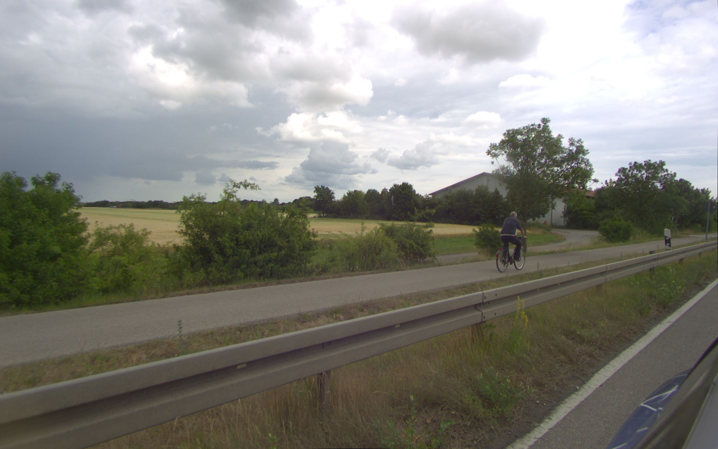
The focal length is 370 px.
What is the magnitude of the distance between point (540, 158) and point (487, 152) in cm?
262

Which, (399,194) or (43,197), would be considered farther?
(399,194)

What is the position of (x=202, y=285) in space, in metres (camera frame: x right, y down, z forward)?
(-3.52, 1.44, 8.57)

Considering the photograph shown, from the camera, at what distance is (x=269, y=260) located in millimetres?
9815

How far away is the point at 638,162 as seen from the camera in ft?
143

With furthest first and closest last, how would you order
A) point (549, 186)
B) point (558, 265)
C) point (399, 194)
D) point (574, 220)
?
point (399, 194), point (574, 220), point (549, 186), point (558, 265)

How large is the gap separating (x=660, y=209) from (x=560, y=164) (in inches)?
1304

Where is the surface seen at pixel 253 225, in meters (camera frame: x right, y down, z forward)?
(-2.56, 0.13, 9.44)

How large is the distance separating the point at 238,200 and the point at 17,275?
4.75 meters

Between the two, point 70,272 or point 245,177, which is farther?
point 245,177

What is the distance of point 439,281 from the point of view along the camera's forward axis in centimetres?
922

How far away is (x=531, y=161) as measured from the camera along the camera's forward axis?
18.3 metres

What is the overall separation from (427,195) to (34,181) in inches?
2566

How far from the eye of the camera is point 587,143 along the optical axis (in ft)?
60.8

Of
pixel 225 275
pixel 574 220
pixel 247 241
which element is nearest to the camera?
pixel 225 275

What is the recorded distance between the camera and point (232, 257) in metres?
8.93

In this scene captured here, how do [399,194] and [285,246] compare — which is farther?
[399,194]

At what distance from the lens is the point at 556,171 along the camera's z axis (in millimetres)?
18072

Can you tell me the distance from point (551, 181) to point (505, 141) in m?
3.08

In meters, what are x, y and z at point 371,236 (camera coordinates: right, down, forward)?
(0.63, 0.57, 13.52)

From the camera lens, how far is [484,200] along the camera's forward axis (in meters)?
59.1

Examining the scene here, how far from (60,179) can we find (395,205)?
2671 inches

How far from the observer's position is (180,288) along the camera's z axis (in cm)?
800
